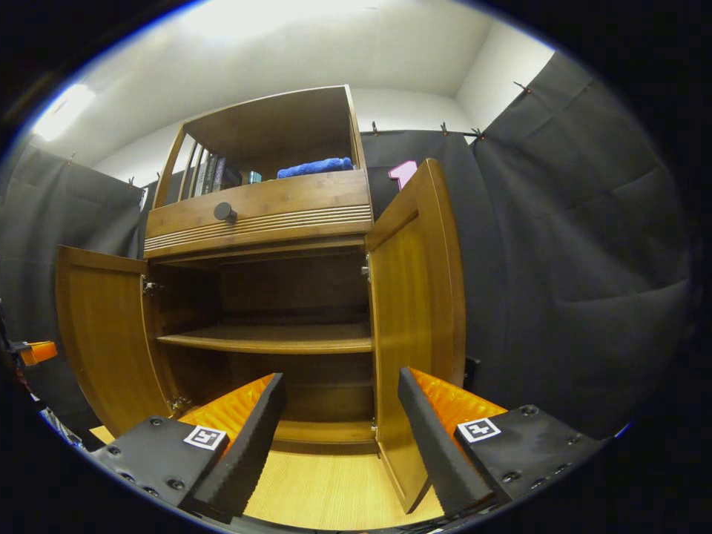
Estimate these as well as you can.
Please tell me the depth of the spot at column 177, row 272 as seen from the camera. 33.0 centimetres
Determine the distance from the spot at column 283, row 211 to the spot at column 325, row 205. 4.9 centimetres
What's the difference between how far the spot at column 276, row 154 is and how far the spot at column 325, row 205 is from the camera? 22.4 centimetres
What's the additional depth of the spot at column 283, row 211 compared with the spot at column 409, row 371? 13.4 centimetres
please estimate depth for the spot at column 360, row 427 31.8 centimetres
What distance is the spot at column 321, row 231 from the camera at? 25.0 centimetres
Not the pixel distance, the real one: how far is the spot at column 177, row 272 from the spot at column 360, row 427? 44.4 centimetres
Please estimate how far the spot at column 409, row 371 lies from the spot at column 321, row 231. 18.3 centimetres
